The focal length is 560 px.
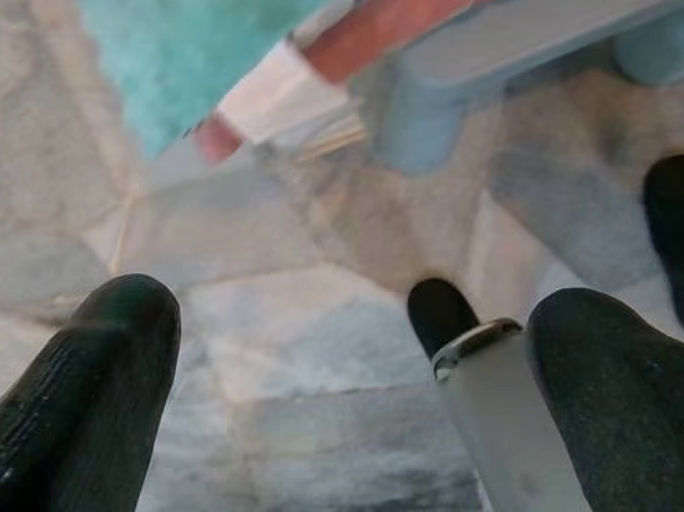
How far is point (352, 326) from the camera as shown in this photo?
0.68 meters

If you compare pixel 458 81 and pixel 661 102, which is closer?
pixel 458 81

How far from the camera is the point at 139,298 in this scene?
9.0 cm

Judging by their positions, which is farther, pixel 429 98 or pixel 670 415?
pixel 429 98

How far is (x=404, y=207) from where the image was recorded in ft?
2.18

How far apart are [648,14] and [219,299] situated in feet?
1.72

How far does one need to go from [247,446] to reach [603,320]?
0.67 m

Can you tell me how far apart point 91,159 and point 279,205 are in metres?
0.26

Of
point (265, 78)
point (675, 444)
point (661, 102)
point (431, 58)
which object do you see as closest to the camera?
point (675, 444)

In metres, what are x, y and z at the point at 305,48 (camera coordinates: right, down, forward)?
(-0.019, -0.106, 0.288)

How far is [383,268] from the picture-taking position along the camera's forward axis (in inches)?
26.36

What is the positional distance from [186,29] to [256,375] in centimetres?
52.2

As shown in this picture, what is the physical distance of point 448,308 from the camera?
0.63 metres

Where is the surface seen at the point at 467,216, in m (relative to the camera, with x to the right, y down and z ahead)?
(0.146, -0.046, 0.658)

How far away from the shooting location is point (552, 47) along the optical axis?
35.4 cm

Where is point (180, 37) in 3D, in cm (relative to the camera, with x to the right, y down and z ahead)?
(-6.9, -9.2, 23.6)

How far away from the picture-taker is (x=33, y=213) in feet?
2.37

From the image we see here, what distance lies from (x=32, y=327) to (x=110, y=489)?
2.524 ft

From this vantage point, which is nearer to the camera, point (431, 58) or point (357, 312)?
point (431, 58)

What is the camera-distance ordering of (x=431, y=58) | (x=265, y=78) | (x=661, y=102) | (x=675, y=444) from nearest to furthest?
(x=675, y=444)
(x=265, y=78)
(x=431, y=58)
(x=661, y=102)

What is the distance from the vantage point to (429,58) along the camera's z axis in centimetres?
35.6

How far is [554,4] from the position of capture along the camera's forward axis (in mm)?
347

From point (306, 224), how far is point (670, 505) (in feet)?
2.03
